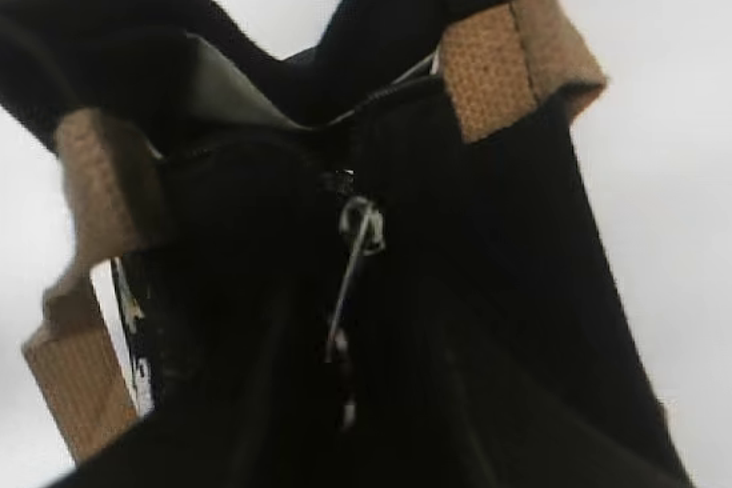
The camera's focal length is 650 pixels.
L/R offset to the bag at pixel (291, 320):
Left by 1.0 centimetres
